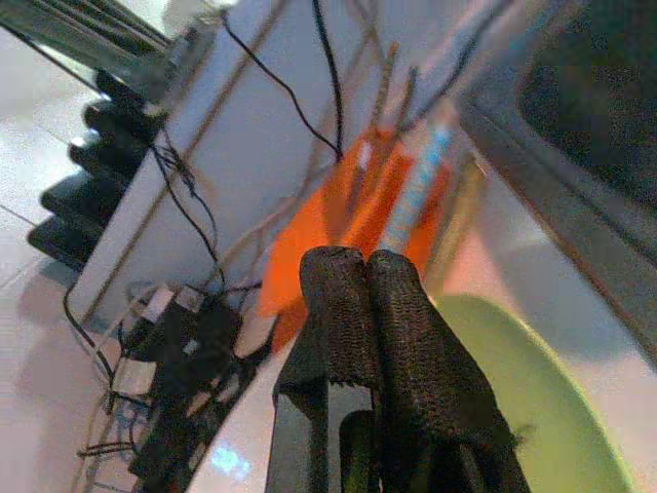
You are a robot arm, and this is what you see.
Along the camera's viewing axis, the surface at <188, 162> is 52 centimeters out.
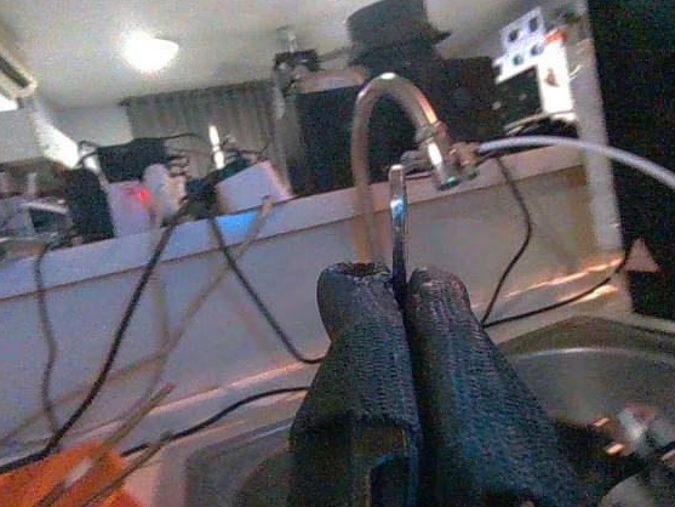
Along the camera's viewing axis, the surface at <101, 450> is 41 centimeters out.
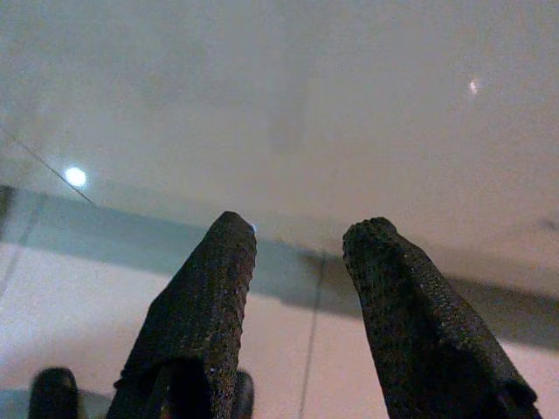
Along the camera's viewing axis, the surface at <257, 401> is 60 centimeters out.
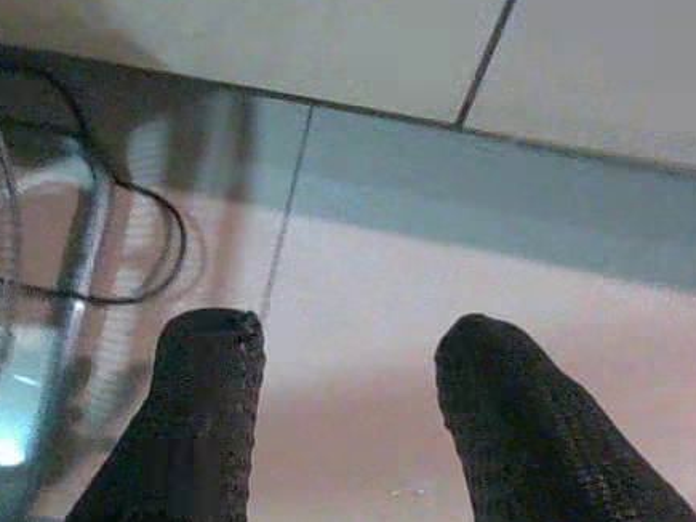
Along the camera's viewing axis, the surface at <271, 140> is 69 centimeters out.
